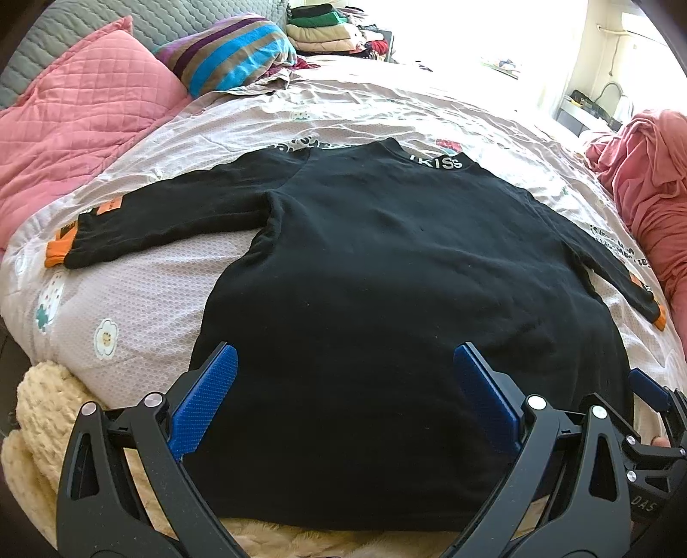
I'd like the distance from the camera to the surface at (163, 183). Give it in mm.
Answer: That's 279 millimetres.
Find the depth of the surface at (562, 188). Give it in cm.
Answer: About 41.4 centimetres from the camera.
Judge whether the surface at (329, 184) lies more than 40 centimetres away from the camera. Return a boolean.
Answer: False
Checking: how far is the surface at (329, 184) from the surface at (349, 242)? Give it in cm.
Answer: Approximately 10.1 centimetres.
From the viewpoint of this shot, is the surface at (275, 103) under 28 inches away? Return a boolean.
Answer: True
